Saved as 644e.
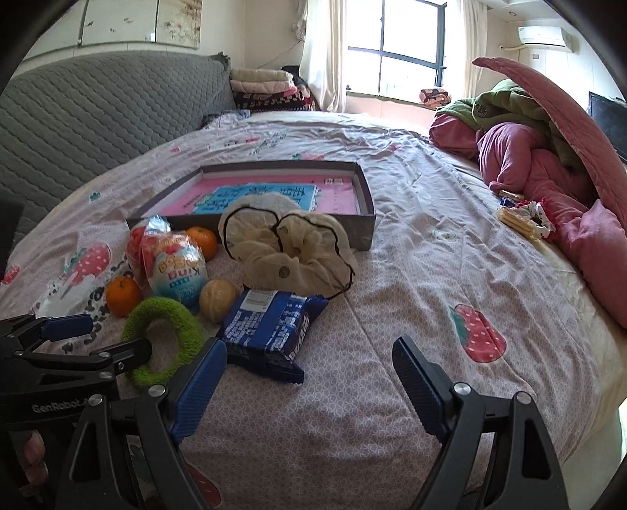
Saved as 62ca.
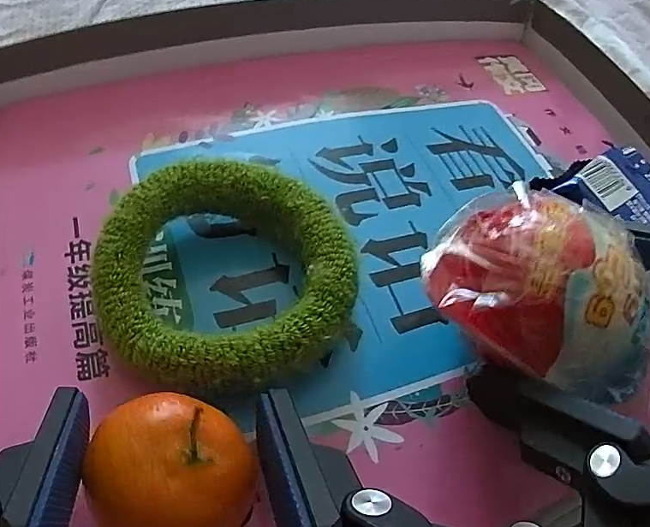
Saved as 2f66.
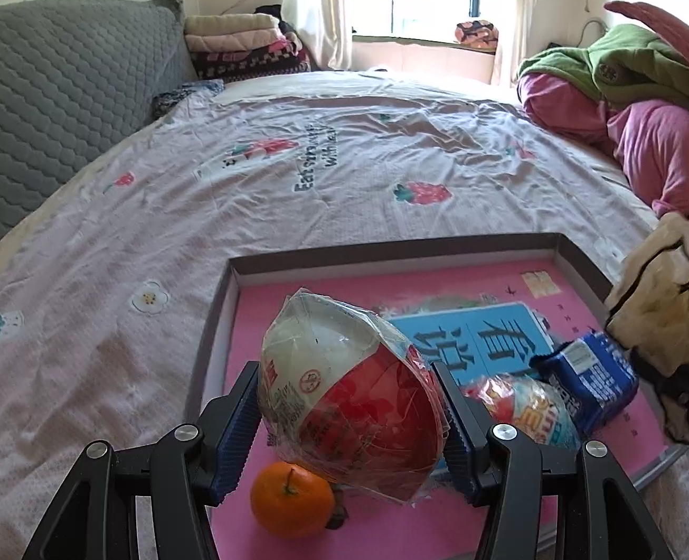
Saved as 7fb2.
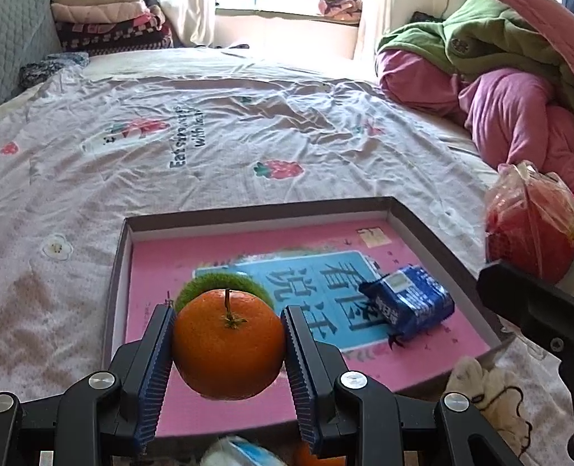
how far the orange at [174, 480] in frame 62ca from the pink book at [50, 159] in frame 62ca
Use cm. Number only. 14.0
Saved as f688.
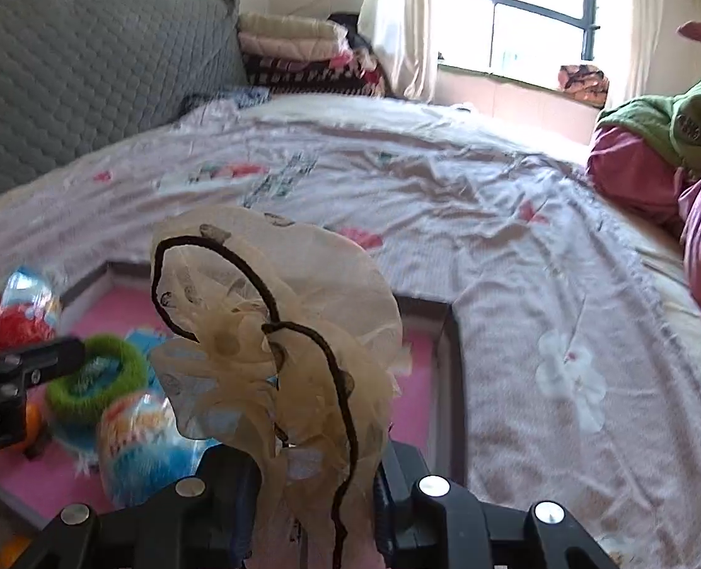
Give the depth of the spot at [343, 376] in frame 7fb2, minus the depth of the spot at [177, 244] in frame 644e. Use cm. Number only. -8.7
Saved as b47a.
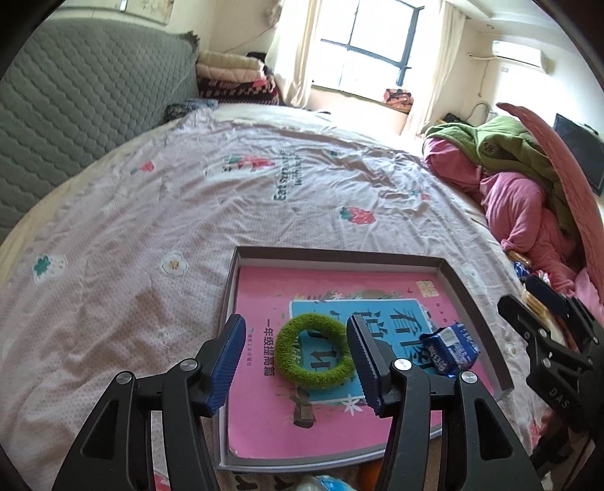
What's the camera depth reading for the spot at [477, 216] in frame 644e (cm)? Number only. 31.3
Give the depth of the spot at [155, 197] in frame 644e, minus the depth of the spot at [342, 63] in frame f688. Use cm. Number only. -135.7
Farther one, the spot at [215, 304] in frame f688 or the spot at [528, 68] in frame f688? spot at [528, 68] in frame f688
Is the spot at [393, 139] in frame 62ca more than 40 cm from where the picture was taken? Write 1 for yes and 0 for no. 0
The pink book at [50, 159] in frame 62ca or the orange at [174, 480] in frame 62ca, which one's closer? orange
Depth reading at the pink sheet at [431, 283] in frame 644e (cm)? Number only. 20.1
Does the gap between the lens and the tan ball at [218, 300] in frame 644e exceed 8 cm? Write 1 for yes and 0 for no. 1
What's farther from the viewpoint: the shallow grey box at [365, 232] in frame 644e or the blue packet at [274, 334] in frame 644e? shallow grey box
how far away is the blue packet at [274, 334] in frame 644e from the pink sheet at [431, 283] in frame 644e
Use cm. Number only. 14.8
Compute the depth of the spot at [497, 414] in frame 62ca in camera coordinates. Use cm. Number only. 13.9
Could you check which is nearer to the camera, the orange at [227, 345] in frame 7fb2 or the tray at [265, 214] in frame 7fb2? orange
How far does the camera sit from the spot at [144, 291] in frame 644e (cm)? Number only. 19.3
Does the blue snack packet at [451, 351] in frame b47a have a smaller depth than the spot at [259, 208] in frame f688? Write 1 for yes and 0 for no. 1
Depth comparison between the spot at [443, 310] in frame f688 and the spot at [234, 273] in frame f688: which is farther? spot at [443, 310] in frame f688
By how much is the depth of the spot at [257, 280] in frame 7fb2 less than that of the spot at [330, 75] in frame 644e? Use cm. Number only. 165.0
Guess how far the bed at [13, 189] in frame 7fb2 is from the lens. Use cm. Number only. 35.6
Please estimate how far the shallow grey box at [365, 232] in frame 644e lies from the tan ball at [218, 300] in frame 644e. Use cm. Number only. 14.8
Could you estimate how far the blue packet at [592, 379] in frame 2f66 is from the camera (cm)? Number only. 14.6
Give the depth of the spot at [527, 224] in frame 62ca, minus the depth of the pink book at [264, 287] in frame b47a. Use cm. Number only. -13.3
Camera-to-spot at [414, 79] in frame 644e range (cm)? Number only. 237.2
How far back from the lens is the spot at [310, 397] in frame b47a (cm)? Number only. 17.4
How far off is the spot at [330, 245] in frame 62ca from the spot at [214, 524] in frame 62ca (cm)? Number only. 8.0
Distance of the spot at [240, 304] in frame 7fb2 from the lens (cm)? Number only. 10.6
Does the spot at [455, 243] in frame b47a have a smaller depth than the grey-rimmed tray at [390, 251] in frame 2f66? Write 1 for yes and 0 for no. 0
